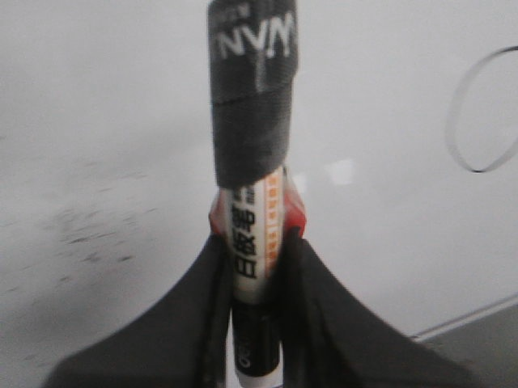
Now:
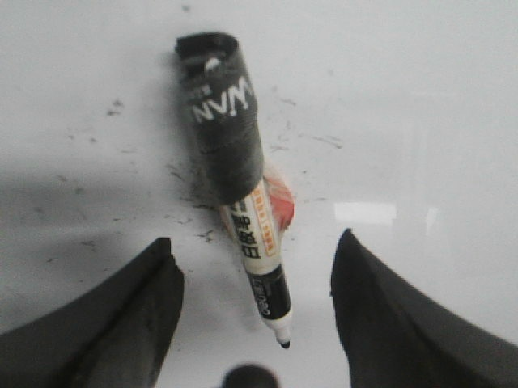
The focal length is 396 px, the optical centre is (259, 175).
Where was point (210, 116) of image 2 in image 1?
moved
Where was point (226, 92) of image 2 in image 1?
moved
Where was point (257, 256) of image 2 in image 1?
moved
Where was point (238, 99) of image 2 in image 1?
moved
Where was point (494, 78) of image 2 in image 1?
hidden
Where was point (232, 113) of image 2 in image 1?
moved
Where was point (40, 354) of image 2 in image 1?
on the gripper
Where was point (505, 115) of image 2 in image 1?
hidden
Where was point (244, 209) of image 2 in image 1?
moved
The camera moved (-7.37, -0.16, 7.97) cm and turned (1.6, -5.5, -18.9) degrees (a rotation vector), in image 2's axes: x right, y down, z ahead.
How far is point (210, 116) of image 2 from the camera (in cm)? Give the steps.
Match in image 1: it moved, so can't triangulate
Estimated depth ≈ 12.4 cm
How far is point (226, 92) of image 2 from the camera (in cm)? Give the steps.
Match in image 1: it moved, so can't triangulate
Estimated depth ≈ 12.3 cm
